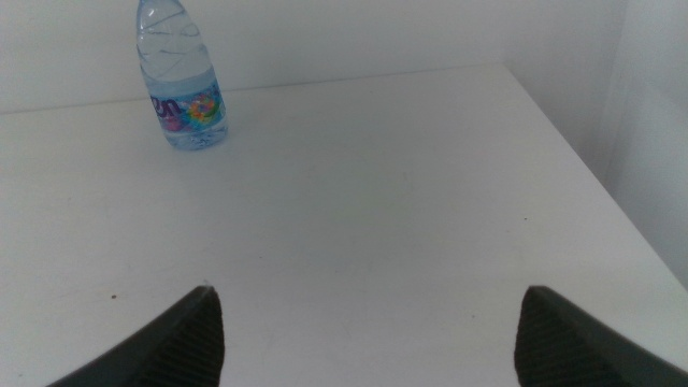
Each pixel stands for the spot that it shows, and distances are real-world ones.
Straight-line distance, pixel (360, 317) to pixel (99, 372)? Tell me briefly.
Answer: Estimated: 23.2 centimeters.
Determine whether pixel (99, 372) or pixel (327, 113) is closer to the camera. Tell me briefly.
Answer: Pixel (99, 372), I think.
is pixel (196, 350) further away than 20 centimeters from cam
Answer: no
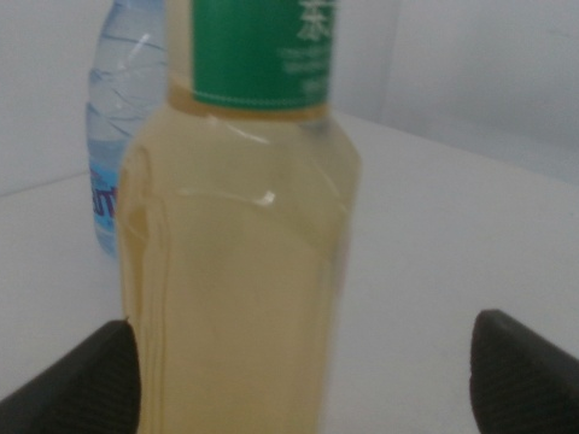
Straight-line distance, pixel (501, 47) to pixel (121, 382)? Tell me briefly.
Answer: Estimated: 65.7 centimeters.
Determine whether pixel (121, 382) or pixel (446, 37) is closer to the camera. Tell me briefly.
Answer: Pixel (121, 382), I think.
is pixel (527, 388) further away than 20 centimeters from cam
Answer: no
